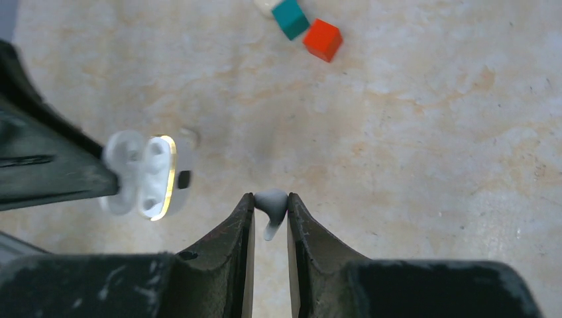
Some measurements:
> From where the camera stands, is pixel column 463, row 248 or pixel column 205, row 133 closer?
pixel column 463, row 248
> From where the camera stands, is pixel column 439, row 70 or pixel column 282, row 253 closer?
pixel column 439, row 70
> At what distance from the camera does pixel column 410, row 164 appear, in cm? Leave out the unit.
24.5
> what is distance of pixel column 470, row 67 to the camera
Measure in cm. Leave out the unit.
23.3
